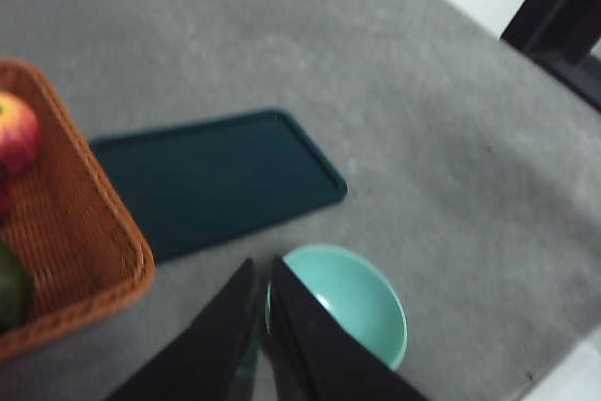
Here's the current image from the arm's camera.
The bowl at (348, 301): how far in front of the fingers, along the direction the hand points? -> 26.8 centimeters
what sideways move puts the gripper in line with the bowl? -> 7.6 centimeters to the right
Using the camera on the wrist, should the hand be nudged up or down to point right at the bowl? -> down
